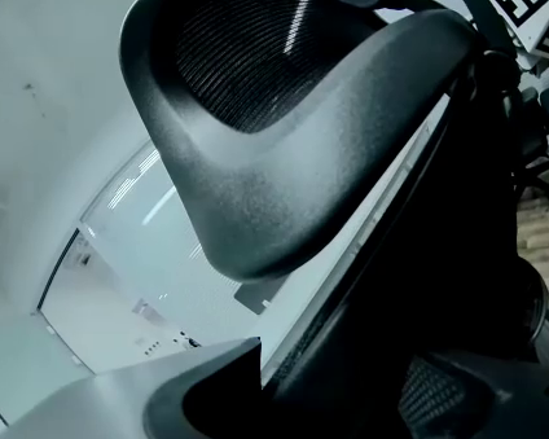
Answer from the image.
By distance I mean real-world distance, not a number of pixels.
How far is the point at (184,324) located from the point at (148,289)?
38.1 cm
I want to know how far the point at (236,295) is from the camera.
143.0 cm
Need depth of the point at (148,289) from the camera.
138.2 cm
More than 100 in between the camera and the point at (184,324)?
nope
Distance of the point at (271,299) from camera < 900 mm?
nope
